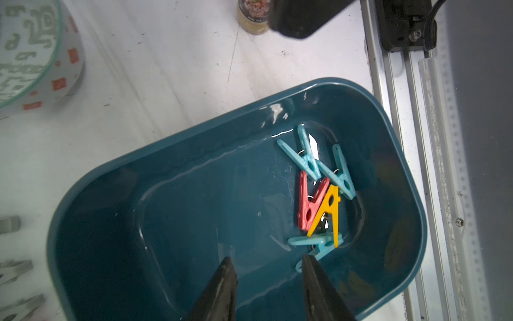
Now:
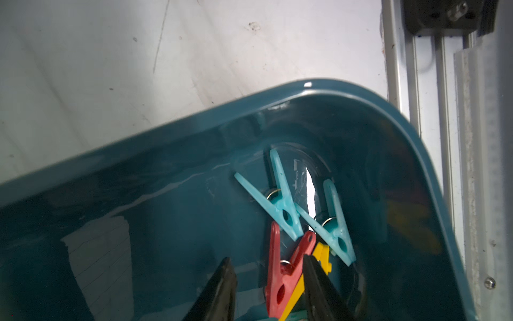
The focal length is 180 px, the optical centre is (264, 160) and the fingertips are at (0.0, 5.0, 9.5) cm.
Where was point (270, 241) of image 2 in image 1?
[300, 183]
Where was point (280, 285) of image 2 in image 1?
[308, 208]
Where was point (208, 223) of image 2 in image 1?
[262, 172]
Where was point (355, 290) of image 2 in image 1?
[357, 218]
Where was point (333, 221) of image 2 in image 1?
[340, 170]
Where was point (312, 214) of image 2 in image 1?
[327, 166]
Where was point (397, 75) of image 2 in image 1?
[378, 78]
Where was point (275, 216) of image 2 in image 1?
[303, 165]
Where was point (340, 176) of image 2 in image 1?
[344, 143]
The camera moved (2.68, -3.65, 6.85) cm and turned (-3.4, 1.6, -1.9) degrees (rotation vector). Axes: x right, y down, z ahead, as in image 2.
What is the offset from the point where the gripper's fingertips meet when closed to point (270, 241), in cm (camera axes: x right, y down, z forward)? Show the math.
In image 1: (300, 183)
Lens distortion: small
Without the rotation = (300, 183) rotated by (3.4, -1.6, 1.9) degrees = (294, 173)
Parallax in y = 173 - 241 = -68 px
Pixels from centre = 173 - 160 = 13 px
Depth = (focal length · move down - pixels from centre · move ahead) / parallax = (180 · (-3.65) - 13 · 6.85) / (-68) = (-657 - 89.05) / (-68) = -746.05 / (-68) = 11.0 cm
Right of the camera ≈ 0.4 cm
Down from the camera ≈ 4.6 cm
From the fingertips = (right, down, depth) - fingertips = (0.4, 4.6, 11.0) - (0.0, 5.0, 9.5) = (0.4, -0.4, 1.5) cm
If I closed now, would that point be between the fingertips? no
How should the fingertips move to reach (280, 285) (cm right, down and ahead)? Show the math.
In image 1: (308, 208)
Lens distortion: small
Without the rotation = (308, 208) rotated by (3.4, -1.6, 1.9) degrees = (301, 198)
Parallax in y = 198 - 285 = -87 px
Pixels from centre = 198 - 160 = 38 px
Depth = (focal length · move down - pixels from centre · move ahead) / parallax = (180 · (-3.65) - 38 · 6.85) / (-87) = (-657 - 260.3) / (-87) = -917.3 / (-87) = 10.5 cm
Right of the camera ≈ 0.9 cm
Down from the camera ≈ 6.8 cm
From the fingertips = (right, down, depth) - fingertips = (0.9, 6.8, 10.5) - (0.0, 5.0, 9.5) = (0.9, 1.8, 1.0) cm
If I closed now, would that point be between the fingertips? no
